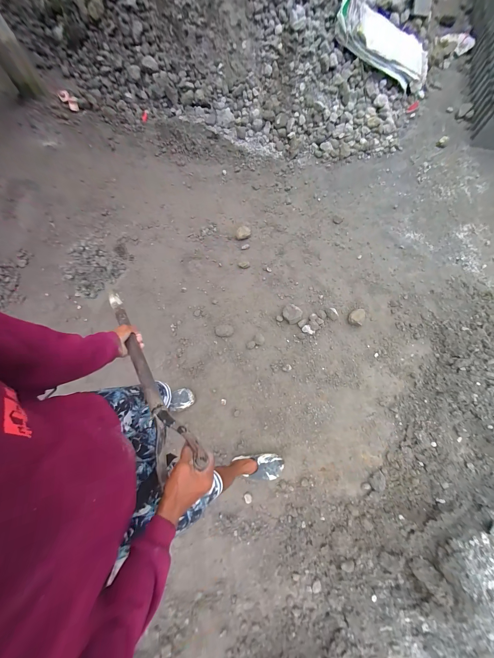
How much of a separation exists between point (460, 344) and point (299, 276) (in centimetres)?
103.6

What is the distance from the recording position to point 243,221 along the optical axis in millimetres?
1784

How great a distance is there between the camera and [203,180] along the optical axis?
6.581 feet

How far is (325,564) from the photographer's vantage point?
3.277 ft

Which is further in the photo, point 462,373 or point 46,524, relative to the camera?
point 462,373

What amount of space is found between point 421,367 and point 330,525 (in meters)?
0.99

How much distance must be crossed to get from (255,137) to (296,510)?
274.7 centimetres

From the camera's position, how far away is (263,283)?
1.51 metres

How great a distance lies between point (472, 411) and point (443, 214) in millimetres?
1550

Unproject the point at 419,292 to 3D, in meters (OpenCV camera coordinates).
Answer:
(1.179, -0.246, 1.517)

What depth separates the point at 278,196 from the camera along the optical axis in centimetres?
185.8

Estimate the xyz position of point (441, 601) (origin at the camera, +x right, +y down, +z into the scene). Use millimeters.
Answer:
(724, 1012, 827)

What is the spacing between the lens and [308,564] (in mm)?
1015

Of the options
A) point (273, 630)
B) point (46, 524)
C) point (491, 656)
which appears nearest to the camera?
point (46, 524)

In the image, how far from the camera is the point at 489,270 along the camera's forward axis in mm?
1586

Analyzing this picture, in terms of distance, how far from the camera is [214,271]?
5.077 feet

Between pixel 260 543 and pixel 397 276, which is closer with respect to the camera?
pixel 260 543

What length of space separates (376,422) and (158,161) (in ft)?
8.95

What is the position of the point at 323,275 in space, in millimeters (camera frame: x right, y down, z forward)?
(532, -368, 1538)

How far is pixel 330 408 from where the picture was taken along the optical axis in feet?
4.05

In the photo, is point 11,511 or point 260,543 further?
point 260,543

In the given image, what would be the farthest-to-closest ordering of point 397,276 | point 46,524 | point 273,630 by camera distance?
point 397,276, point 273,630, point 46,524

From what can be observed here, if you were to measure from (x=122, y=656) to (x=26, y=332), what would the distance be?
434 mm
